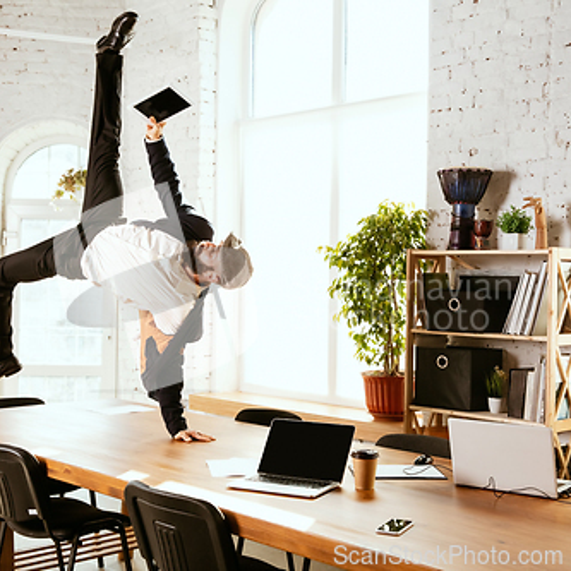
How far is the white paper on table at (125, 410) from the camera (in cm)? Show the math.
Endpoints: (98, 412), (150, 407)
True size ~ 29.9 cm
Size in pixels = sqrt((150 - 98)**2 + (412 - 407)**2) = 52 px
Focal length ~ 800 px
Distance from the camera = focal length * true size / size in pixels = 800 * 29.9 / 52 = 460.0 cm
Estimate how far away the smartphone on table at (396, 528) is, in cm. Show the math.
Endpoints: (379, 525), (410, 527)
True size ~ 8.9 cm
Size in pixels = sqrt((410 - 379)**2 + (527 - 525)**2) = 31 px
Distance from the camera = focal length * true size / size in pixels = 800 * 8.9 / 31 = 229.7 cm
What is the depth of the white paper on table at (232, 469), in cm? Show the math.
Endpoints: (207, 467), (258, 464)
True size ~ 19.6 cm
Size in pixels = sqrt((258 - 207)**2 + (467 - 464)**2) = 51 px
Distance from the camera = focal length * true size / size in pixels = 800 * 19.6 / 51 = 307.5 cm
